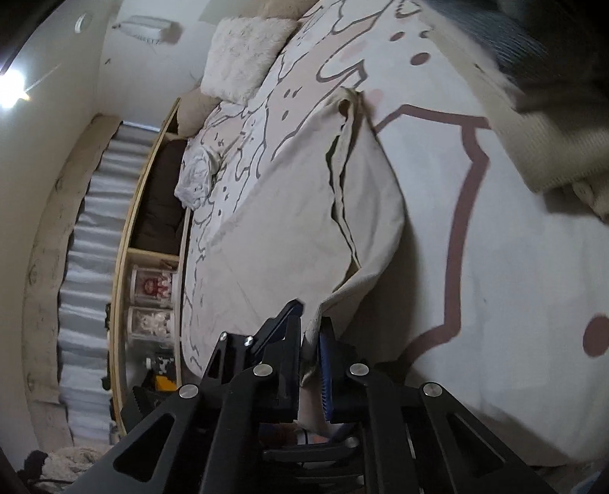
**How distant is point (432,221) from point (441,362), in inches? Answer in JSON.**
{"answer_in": 3.6}

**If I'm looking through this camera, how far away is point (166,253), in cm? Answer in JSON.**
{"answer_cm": 93.4}

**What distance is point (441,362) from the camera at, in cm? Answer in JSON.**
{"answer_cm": 11.2}

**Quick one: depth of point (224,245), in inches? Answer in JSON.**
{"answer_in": 21.2}

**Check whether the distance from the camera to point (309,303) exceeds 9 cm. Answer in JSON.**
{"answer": true}

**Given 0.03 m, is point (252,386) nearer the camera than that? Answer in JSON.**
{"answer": false}

